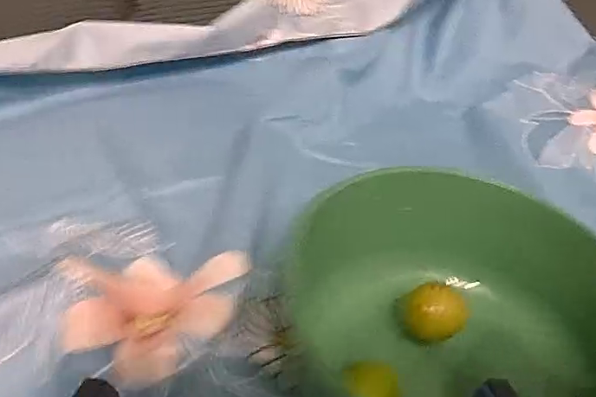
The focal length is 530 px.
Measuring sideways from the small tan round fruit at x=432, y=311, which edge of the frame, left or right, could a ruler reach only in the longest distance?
Left.
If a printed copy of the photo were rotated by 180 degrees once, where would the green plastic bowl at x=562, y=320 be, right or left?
Left.
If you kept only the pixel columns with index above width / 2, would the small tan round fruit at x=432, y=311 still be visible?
Yes.
